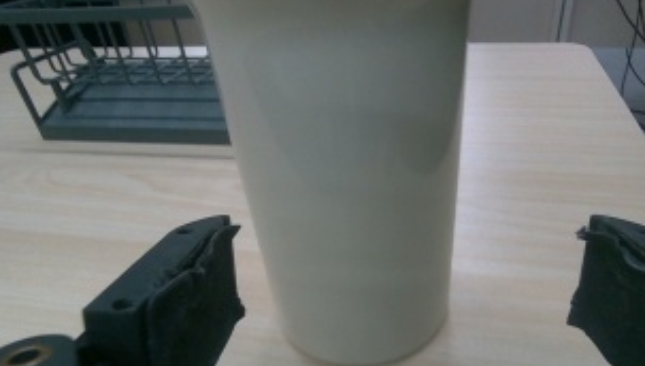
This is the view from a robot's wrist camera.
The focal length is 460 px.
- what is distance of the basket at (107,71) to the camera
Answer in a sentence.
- The depth is 18.3 inches.
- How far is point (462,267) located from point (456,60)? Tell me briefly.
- Just about 4.9 inches.
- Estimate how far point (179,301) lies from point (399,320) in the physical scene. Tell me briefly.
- 4.4 inches or so.
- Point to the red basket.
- I can't answer that: there isn't a red basket in the photo.
